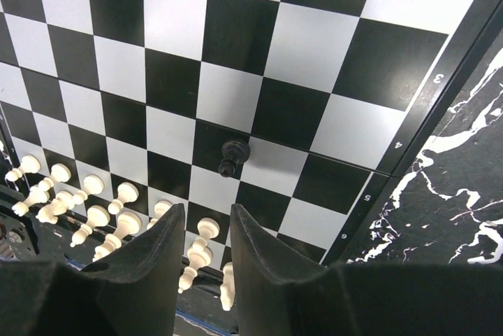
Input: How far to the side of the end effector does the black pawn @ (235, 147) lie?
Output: 1.5 centimetres to the right
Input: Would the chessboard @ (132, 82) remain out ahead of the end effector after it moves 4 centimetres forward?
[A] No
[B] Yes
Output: B
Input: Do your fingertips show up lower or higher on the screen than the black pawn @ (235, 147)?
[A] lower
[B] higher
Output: A
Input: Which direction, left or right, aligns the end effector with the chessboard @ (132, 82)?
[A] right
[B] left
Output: B
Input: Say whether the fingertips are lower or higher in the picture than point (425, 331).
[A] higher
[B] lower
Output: A
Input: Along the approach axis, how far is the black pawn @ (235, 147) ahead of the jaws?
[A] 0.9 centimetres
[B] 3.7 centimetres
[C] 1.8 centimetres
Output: B
